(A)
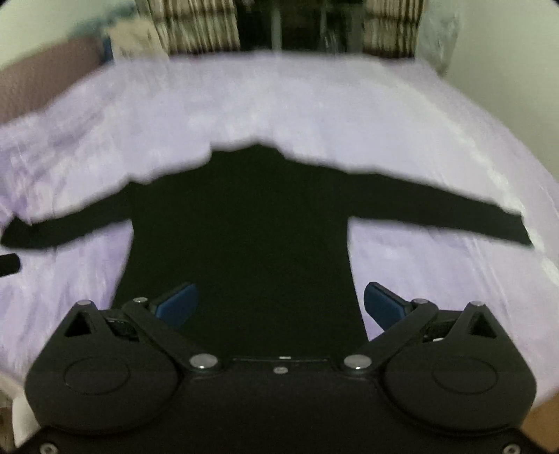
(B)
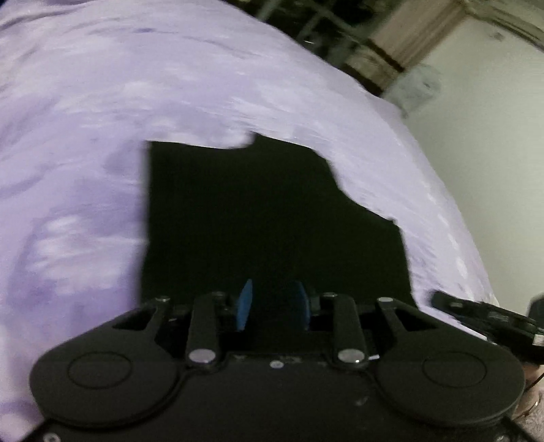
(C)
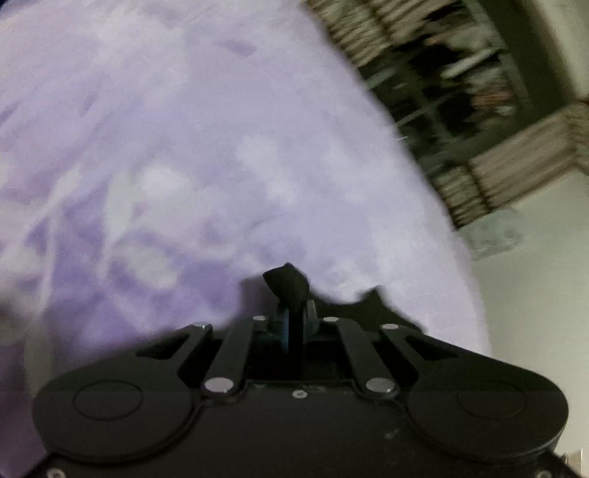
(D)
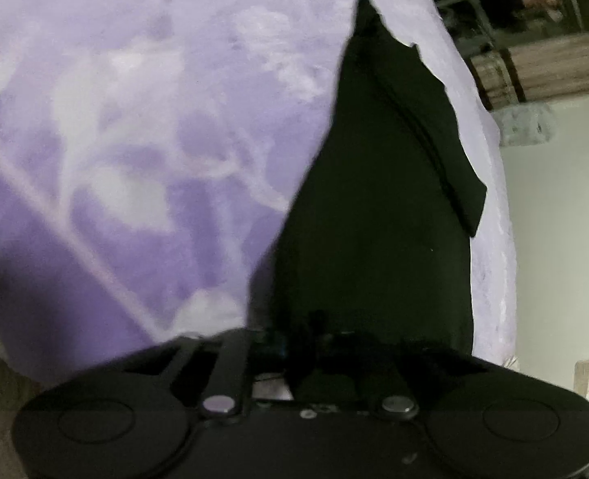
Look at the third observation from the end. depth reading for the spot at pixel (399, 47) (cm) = 166
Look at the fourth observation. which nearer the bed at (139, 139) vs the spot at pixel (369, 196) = bed at (139, 139)
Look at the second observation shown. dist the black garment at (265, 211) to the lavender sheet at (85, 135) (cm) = 26
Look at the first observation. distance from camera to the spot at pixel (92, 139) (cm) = 68
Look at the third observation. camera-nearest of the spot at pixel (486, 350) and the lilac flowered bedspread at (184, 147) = lilac flowered bedspread at (184, 147)
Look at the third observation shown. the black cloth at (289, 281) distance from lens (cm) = 16
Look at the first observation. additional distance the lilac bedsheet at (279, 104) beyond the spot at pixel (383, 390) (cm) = 72
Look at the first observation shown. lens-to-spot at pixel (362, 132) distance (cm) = 63
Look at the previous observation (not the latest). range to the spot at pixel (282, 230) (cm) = 24
